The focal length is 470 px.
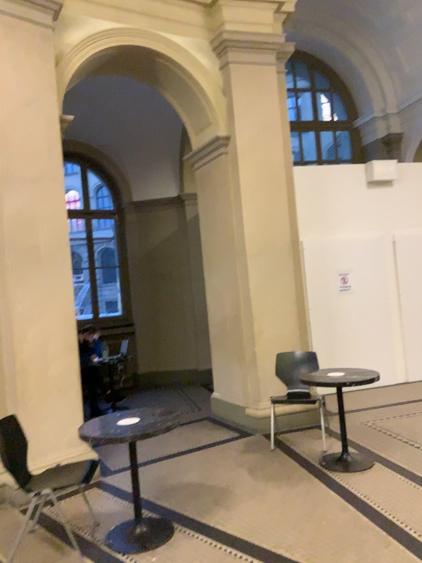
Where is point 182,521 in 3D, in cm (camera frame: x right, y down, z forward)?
(-18, 159, 302)

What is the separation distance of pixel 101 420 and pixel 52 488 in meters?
1.20

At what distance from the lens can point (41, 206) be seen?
3939 millimetres

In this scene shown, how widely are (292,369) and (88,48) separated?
142 inches

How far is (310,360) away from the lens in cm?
457

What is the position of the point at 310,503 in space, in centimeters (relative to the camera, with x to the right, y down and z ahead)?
(66, 151, 310)

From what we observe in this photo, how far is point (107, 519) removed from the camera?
3131mm

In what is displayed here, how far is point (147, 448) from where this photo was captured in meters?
4.44

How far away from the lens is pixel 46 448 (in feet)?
12.5

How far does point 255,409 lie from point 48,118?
3371 mm

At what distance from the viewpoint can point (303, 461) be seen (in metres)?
3.81

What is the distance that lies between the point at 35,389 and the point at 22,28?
3.00 meters

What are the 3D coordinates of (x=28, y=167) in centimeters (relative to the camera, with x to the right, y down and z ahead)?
(-151, -90, 390)

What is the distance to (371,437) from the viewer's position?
4.25 m

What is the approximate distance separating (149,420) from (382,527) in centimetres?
151

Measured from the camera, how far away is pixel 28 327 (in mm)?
3834

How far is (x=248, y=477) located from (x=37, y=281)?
7.56ft

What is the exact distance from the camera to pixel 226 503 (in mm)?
3207
